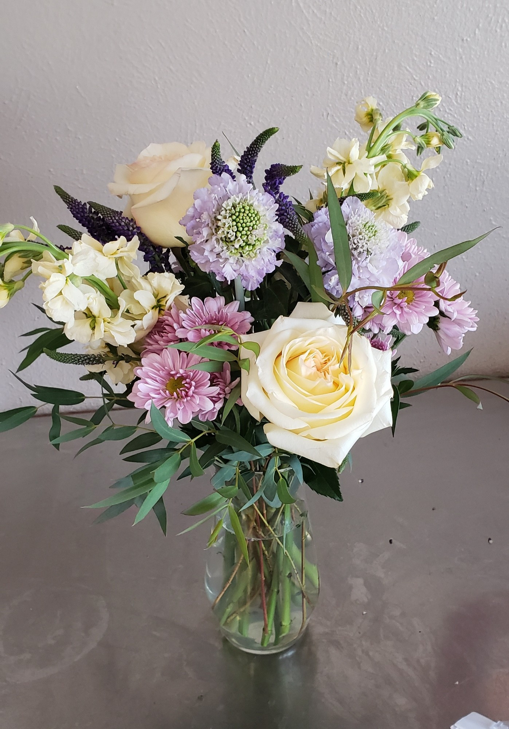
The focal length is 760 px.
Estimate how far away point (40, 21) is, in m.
0.85
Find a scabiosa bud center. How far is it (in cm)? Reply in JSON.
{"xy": [241, 226], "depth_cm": 54.1}
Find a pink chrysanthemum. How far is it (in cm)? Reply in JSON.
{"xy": [173, 386], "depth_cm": 56.7}
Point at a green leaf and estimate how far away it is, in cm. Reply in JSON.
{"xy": [338, 236], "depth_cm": 54.1}
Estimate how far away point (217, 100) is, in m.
0.94
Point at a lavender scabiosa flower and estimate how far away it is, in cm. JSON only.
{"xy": [364, 250], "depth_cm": 55.9}
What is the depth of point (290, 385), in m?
0.54
